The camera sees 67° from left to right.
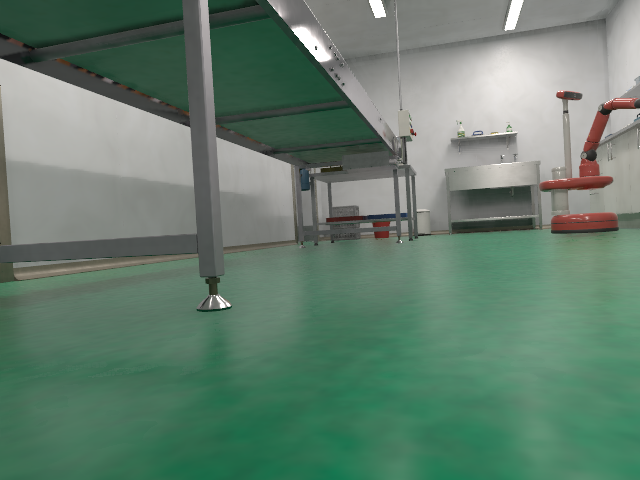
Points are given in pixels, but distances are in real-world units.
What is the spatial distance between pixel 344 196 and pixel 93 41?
19.693 feet

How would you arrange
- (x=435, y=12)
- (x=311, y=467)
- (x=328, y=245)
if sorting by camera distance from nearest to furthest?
(x=311, y=467)
(x=328, y=245)
(x=435, y=12)

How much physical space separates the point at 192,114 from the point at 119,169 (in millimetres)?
2289

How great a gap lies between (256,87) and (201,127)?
1490mm

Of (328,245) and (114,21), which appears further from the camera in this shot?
(328,245)

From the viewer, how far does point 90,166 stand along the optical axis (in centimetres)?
279.3

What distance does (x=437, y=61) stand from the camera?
711.6 cm

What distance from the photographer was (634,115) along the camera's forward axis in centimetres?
568.8

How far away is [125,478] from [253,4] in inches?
59.51

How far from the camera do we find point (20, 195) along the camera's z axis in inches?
91.75

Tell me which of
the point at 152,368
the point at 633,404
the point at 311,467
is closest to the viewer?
the point at 311,467

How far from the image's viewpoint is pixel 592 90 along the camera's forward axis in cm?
658.2

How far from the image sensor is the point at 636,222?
4.384 m

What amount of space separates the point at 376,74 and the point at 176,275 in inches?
242.06

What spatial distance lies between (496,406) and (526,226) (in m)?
7.057

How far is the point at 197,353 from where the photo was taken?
0.625 meters

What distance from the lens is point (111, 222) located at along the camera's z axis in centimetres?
293.9

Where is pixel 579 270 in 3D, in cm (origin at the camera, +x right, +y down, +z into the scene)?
(71.3, 8.4, 132.5)

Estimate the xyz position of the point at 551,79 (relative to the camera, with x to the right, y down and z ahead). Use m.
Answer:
(3.225, -2.236, 6.714)

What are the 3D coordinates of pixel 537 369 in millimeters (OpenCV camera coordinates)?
(215, 128, 476)

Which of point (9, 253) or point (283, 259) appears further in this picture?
point (283, 259)

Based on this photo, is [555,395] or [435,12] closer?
[555,395]

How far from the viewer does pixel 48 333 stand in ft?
2.738
